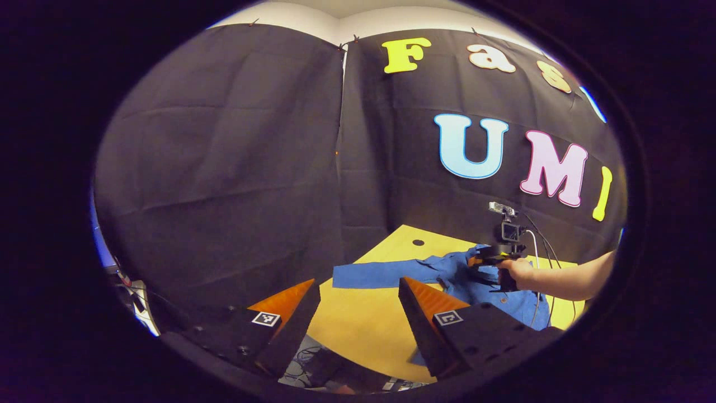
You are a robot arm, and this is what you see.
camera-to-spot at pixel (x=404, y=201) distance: 92.3 cm
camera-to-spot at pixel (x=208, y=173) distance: 48.5 cm
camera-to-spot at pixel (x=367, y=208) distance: 100.9 cm
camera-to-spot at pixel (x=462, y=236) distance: 78.6 cm
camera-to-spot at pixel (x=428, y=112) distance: 67.0 cm
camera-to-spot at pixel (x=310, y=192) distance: 84.6 cm
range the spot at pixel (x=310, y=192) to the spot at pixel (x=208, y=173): 49.3 cm
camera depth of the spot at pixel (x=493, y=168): 59.5 cm
